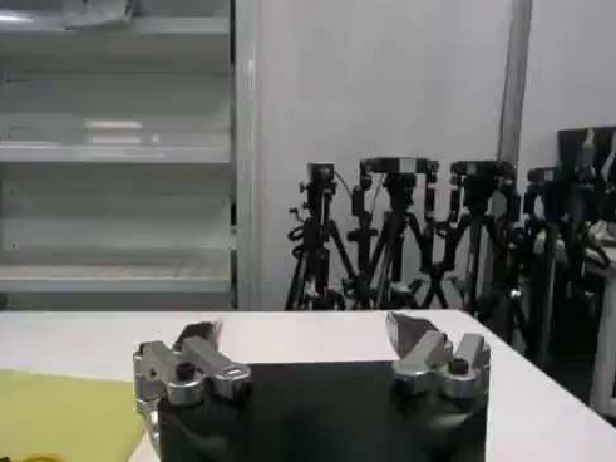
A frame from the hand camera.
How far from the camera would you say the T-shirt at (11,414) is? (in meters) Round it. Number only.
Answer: 0.4
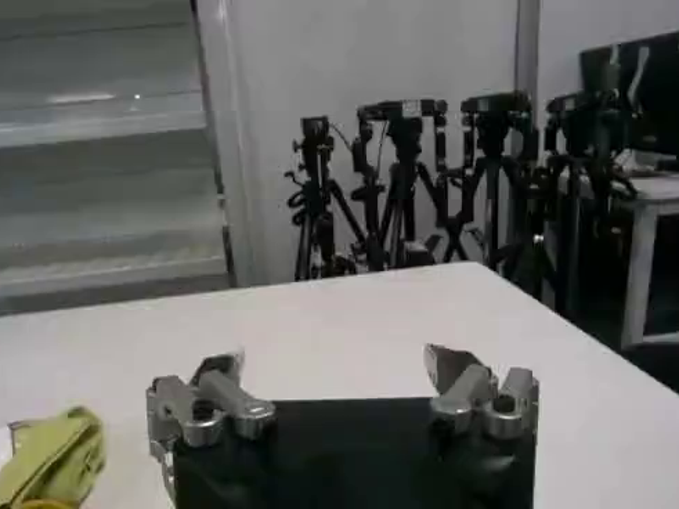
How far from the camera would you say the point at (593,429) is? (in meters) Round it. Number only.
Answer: 0.4
